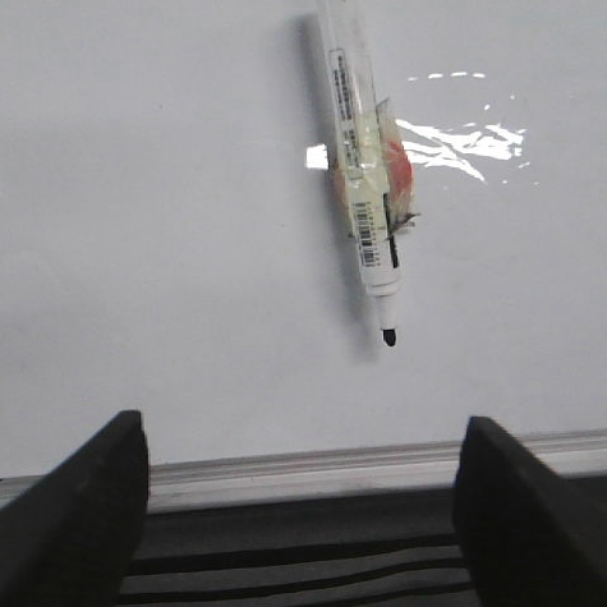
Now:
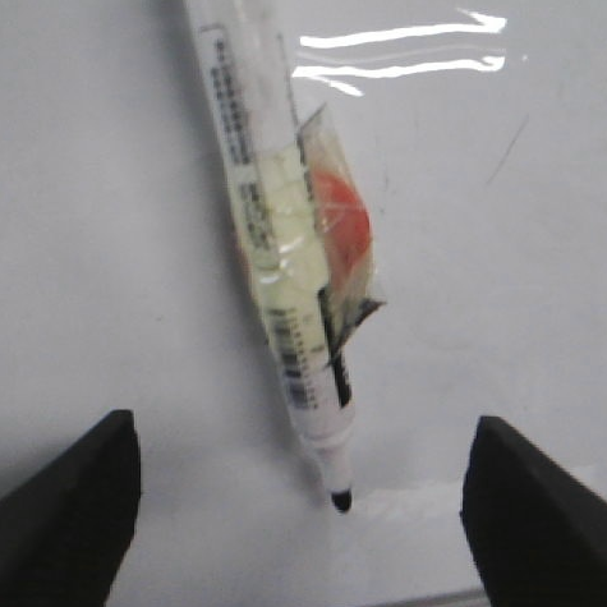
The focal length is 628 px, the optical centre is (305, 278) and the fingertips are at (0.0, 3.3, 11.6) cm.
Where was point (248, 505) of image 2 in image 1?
[329, 350]
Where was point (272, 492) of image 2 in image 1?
[345, 345]
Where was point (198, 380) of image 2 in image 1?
[303, 266]
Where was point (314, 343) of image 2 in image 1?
[380, 224]
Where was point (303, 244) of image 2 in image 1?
[376, 165]
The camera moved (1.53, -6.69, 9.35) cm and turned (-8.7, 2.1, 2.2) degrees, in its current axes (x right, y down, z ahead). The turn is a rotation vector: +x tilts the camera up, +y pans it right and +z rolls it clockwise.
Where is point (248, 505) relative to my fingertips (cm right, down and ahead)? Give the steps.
In image 1: (329, 350)
Lens distortion: small
With the camera's turn undone = (329, 350) rotated by (8.7, -2.1, -2.2) degrees = (307, 254)
Shift in y = 254 - 505 = -251 px
Pixels from centre = 254 - 278 = -24 px
Depth = (focal length * move down - pixels from centre * move ahead) / shift = (628 * (-6.69) - (-24) * 9.35) / (-251) = (-4201.32 - (-224.4)) / (-251) = -3976.92 / (-251) = 15.8 cm
Right of the camera = (x - centre x) * depth / focal length = (248 - 305) * 15.8 / 628 = -1.4 cm
Down from the camera = (y - centre y) * depth / focal length = (505 - 278) * 15.8 / 628 = 5.7 cm
Offset = (right, down, depth) - fingertips = (-1.4, 5.7, 15.8) - (0.0, 3.3, 11.6) = (-1.4, 2.4, 4.2) cm
Would closing now pinch that exact spot? no
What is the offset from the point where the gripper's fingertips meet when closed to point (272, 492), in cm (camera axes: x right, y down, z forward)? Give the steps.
In image 1: (345, 345)
Lens distortion: small
With the camera's turn undone = (345, 345) rotated by (8.7, -2.1, -2.2) degrees = (322, 248)
Shift in y = 248 - 492 = -244 px
Pixels from centre = 248 - 278 = -30 px
Depth = (focal length * move down - pixels from centre * move ahead) / shift = (628 * (-6.69) - (-30) * 9.35) / (-244) = (-4201.32 - (-280.5)) / (-244) = -3920.82 / (-244) = 16.1 cm
Right of the camera = (x - centre x) * depth / focal length = (272 - 305) * 16.1 / 628 = -0.8 cm
Down from the camera = (y - centre y) * depth / focal length = (492 - 278) * 16.1 / 628 = 5.5 cm
Offset = (right, down, depth) - fingertips = (-0.8, 5.5, 16.1) - (0.0, 3.3, 11.6) = (-0.8, 2.2, 4.5) cm
Would closing now pinch that exact spot? no
